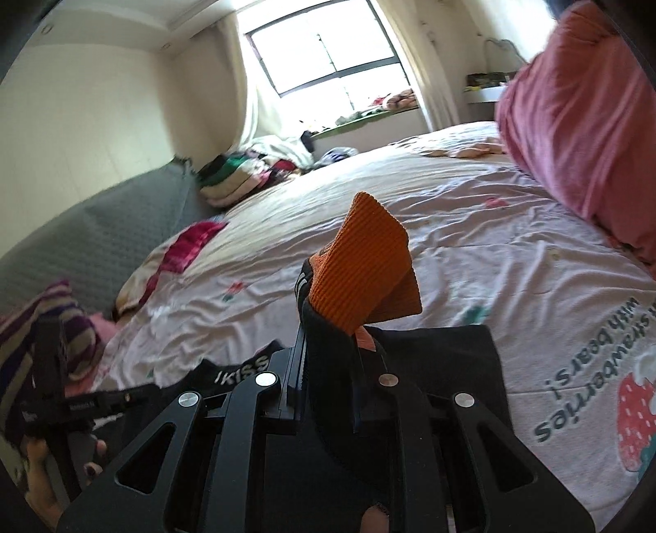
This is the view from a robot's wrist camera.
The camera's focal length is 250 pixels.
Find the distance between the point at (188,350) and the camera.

It's roughly 418 millimeters from the lens.

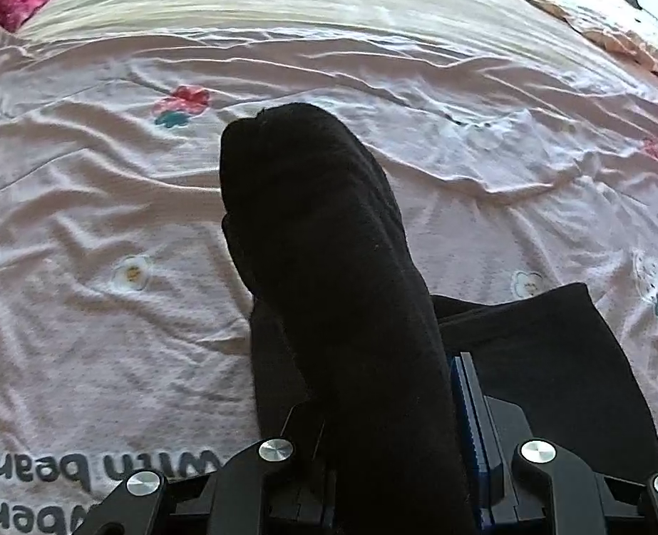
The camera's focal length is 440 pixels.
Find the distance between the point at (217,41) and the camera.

It's roughly 476 millimeters from the lens.

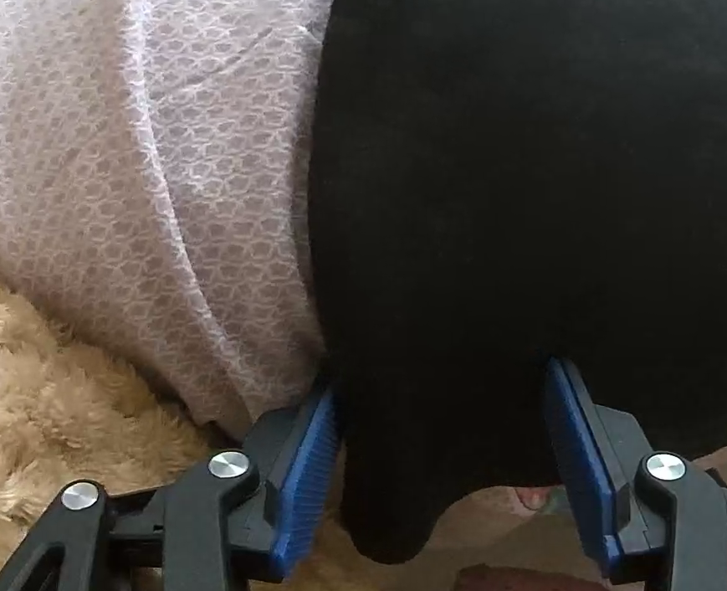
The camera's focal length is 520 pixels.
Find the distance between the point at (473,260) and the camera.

It's roughly 100 millimeters from the lens.

